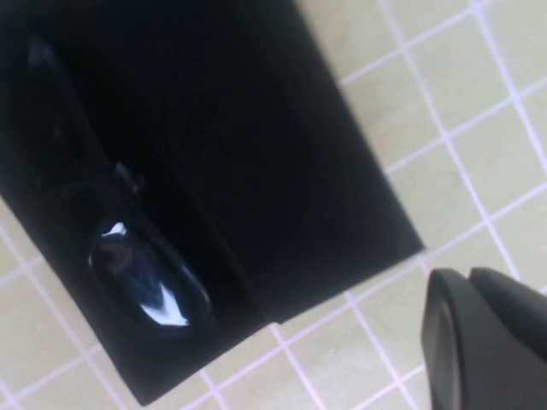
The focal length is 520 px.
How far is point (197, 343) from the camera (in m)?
0.205
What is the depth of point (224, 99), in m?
0.185
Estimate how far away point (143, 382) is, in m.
0.203
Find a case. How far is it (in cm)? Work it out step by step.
Pixel: (282, 189)
Edges: (25, 230), (324, 61)
Span in the image = √((324 − 25)² + (230 − 61)²) = 343 px
Physical span ≈ 12.7 cm
Distance = focal length × physical span / span in the image = 520 × 12.7 / 343 = 19.3 cm
